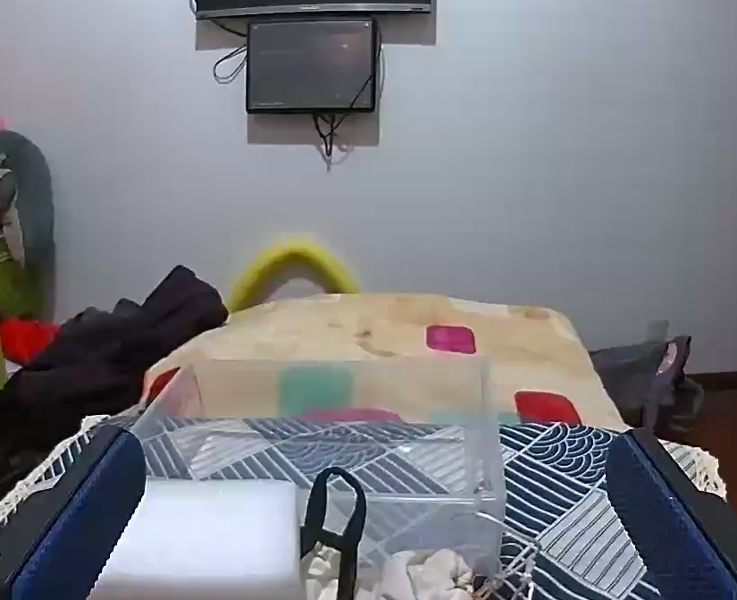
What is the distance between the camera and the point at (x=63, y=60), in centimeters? about 158.8cm
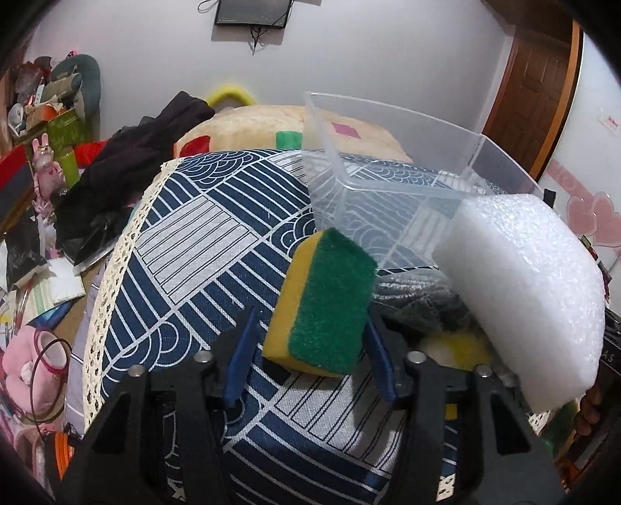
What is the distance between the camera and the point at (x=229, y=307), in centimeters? about 12.5cm
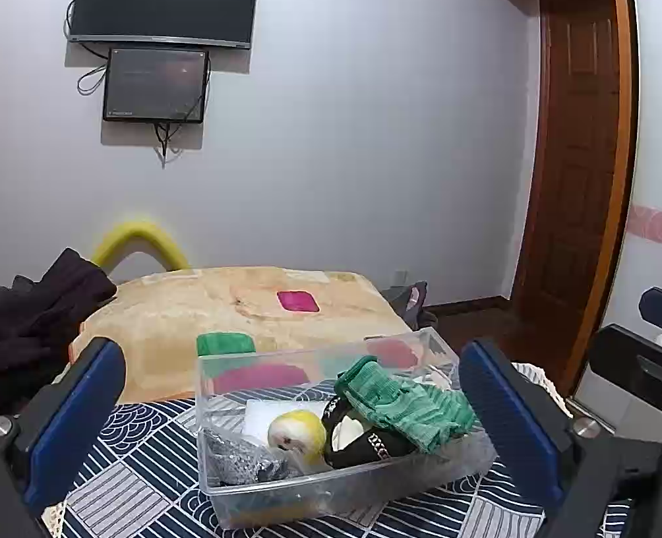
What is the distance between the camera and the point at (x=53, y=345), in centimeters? about 66.0cm
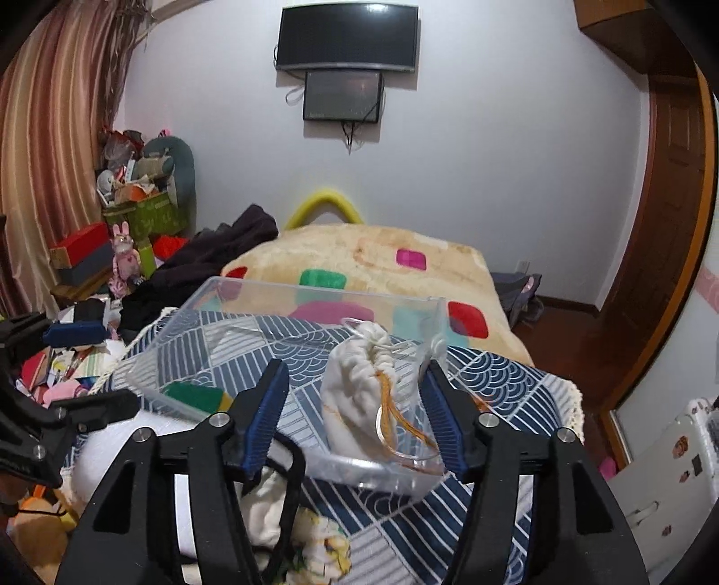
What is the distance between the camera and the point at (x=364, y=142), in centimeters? about 130.6cm
